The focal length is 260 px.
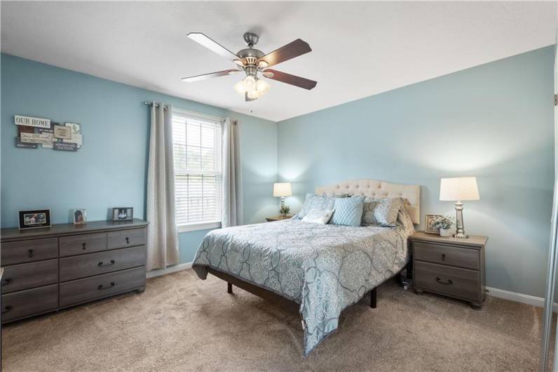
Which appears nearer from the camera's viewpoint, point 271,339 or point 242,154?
point 271,339

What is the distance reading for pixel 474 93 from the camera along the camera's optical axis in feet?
9.84

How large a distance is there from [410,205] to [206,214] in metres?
3.08

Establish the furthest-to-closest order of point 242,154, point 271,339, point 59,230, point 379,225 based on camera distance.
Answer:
1. point 242,154
2. point 379,225
3. point 59,230
4. point 271,339

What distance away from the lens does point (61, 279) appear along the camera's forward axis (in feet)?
8.32

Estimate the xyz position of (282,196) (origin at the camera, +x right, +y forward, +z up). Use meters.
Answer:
(0.07, 4.75, -0.19)

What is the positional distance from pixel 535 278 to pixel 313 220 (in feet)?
7.69

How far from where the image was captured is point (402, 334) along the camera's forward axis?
216cm

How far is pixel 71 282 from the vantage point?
8.51 ft

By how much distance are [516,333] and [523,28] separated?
2.58m

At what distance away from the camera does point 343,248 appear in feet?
7.20

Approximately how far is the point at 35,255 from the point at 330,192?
12.1 ft

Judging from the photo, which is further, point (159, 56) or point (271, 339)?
point (159, 56)

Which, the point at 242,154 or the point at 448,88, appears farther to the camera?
the point at 242,154

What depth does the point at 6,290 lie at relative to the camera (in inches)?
89.4

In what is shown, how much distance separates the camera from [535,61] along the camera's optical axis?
264cm

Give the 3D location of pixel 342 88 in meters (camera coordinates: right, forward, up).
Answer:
(0.87, 3.58, 1.35)

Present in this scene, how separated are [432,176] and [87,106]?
436cm

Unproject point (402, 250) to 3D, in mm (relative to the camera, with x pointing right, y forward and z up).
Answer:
(1394, 2934, -723)

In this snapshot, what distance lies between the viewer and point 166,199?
3.75 m

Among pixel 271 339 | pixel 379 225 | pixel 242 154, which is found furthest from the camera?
pixel 242 154

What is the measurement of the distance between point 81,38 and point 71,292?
2422 mm

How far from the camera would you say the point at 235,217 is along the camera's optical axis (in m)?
4.48
